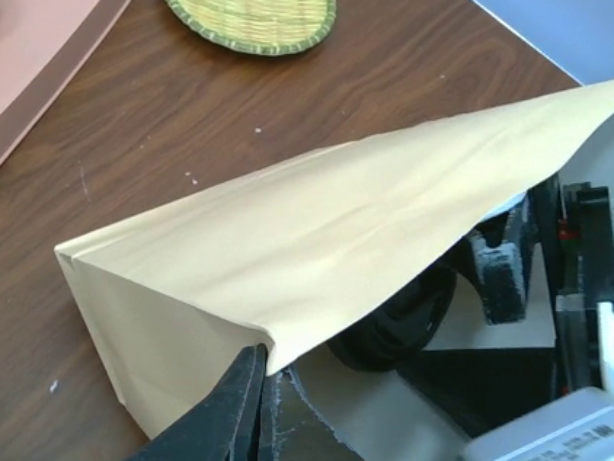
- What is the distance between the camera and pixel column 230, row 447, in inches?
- Pixel column 230, row 447 sits about 3 in away.
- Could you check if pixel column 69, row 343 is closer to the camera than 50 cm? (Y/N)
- Y.
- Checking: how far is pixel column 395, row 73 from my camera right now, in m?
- About 0.61 m from the camera.
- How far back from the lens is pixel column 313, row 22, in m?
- That's 0.59 m.
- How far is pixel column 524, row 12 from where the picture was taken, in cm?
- About 76 cm.
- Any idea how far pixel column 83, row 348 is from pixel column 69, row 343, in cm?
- Around 1 cm.
